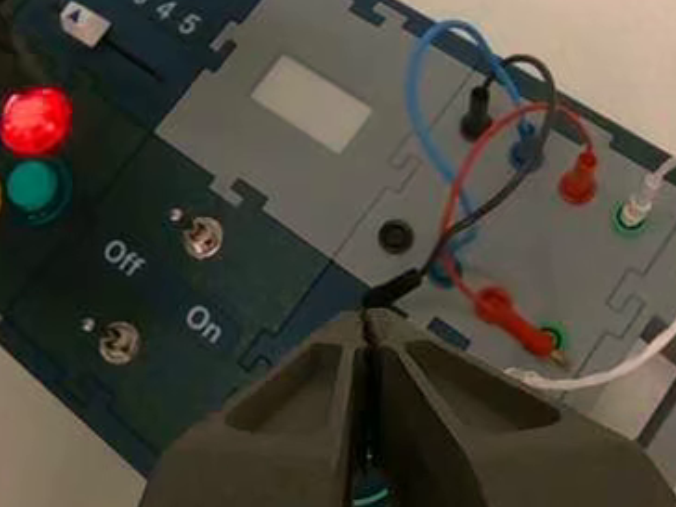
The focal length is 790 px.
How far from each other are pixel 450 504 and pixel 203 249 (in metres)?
0.24

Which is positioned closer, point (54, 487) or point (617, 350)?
point (617, 350)

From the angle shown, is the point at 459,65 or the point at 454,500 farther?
the point at 459,65

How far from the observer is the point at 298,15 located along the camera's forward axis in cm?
33.9

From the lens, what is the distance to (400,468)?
11.7 centimetres

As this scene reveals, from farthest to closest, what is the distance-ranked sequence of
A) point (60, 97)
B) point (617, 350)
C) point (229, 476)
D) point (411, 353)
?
point (60, 97), point (617, 350), point (411, 353), point (229, 476)

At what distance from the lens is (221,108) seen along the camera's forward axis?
1.092ft

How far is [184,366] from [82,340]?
4.5 cm

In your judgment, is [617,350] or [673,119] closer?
[617,350]

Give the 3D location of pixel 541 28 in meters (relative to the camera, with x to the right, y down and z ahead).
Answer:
(0.105, -0.117, 0.405)

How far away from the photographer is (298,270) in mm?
311

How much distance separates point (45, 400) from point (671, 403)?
28.4cm

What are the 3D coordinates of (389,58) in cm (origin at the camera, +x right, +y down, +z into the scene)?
(2.1, -8.2, 32.8)

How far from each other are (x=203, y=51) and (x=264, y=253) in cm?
9.8

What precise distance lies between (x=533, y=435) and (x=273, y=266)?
0.23 metres

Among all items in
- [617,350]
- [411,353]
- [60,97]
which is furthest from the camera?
[60,97]

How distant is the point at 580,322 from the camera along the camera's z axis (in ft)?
0.95

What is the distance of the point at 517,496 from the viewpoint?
0.08 meters

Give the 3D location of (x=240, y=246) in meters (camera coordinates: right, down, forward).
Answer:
(-0.039, -0.003, 0.317)

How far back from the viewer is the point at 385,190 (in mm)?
314

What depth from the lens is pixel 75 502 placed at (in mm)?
376

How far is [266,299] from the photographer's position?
0.31 m
